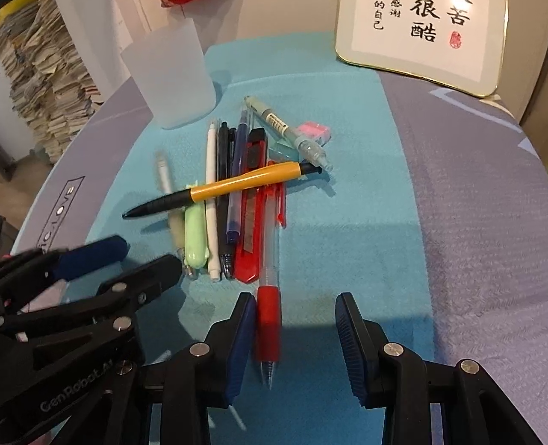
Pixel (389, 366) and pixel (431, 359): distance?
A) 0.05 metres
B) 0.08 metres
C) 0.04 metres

A)

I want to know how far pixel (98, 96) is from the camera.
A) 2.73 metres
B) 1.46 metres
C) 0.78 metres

C)

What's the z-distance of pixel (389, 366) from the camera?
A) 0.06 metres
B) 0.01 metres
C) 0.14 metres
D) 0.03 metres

A)

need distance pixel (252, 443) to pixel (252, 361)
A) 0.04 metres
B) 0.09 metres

A)

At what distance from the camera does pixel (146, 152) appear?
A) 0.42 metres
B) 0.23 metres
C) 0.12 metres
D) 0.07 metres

B)

